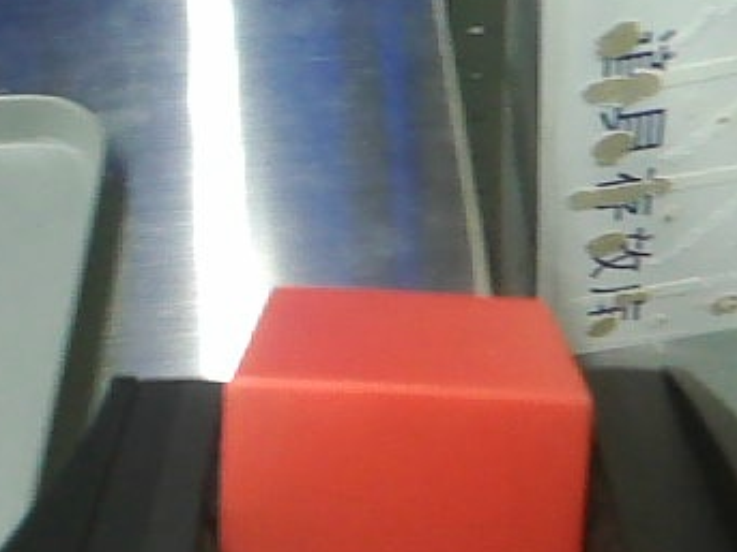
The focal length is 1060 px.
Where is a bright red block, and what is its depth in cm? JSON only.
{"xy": [402, 484], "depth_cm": 9.3}
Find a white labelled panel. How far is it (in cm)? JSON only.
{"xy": [720, 65], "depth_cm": 94.8}
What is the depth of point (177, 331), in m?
0.333
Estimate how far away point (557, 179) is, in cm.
103.7
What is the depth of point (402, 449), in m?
0.093
